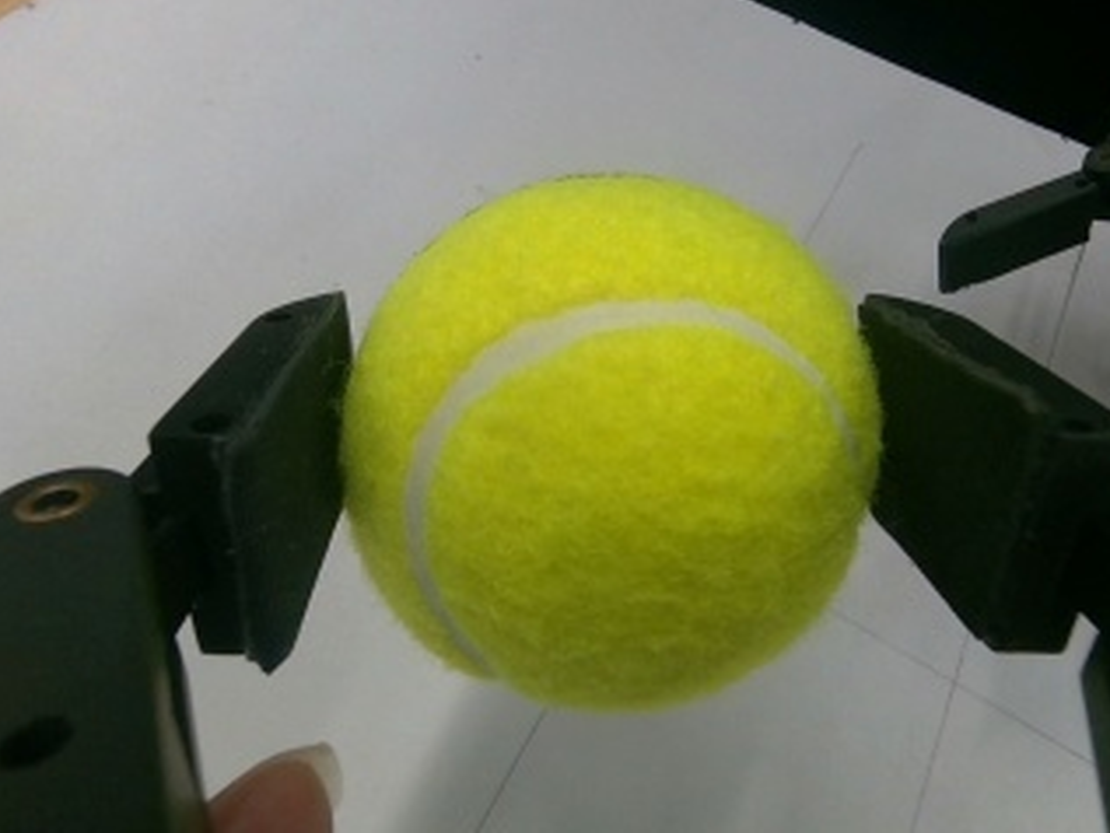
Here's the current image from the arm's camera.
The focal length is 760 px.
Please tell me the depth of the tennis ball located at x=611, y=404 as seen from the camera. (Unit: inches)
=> approx. 3.1 inches
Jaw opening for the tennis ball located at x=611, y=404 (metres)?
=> approx. 0.066 metres
